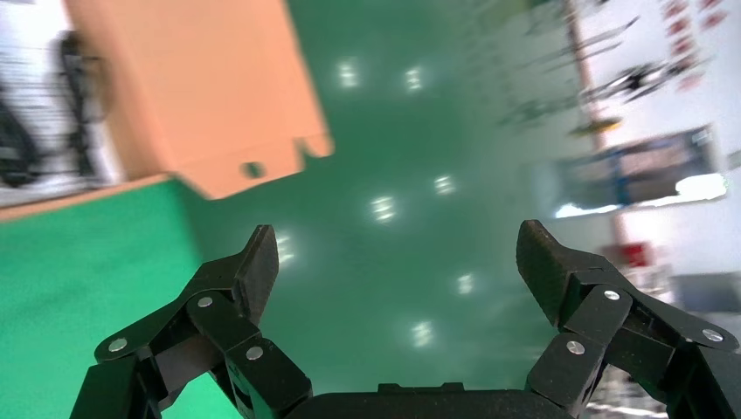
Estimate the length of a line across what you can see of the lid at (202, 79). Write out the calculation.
True span ≈ 23.6 cm
Endpoints: (111, 110), (298, 47)
Apparent span = √((298 − 111)² + (110 − 47)²) = 197 px
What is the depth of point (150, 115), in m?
0.370
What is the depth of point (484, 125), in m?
1.325
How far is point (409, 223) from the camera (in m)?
0.826
